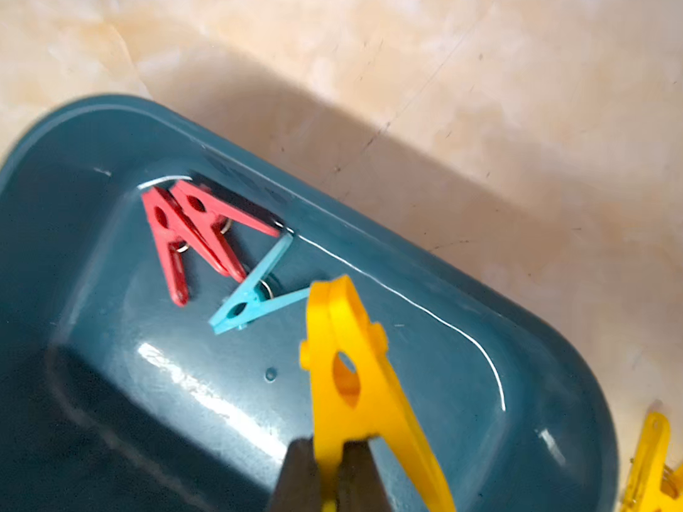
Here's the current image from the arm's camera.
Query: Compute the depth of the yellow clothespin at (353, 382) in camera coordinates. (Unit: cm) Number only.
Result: 8.6
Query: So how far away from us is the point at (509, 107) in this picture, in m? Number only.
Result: 0.212
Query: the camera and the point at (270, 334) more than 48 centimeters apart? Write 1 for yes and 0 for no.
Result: 0
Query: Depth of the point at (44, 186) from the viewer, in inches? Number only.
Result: 6.8
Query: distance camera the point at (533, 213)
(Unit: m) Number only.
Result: 0.212
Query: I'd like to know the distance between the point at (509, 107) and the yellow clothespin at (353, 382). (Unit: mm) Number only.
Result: 177
